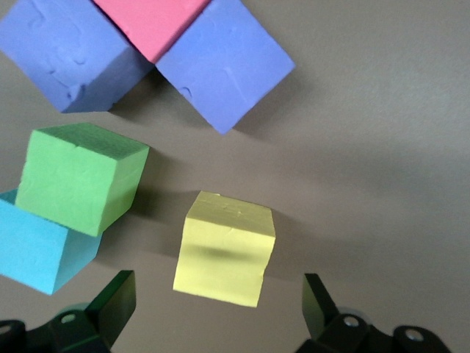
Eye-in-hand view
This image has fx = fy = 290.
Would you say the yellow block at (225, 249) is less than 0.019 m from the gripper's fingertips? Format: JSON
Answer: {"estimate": false}
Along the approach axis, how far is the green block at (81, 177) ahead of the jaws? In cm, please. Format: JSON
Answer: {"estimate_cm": 2.9}
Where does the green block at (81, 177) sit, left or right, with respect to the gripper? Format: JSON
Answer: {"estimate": "left"}
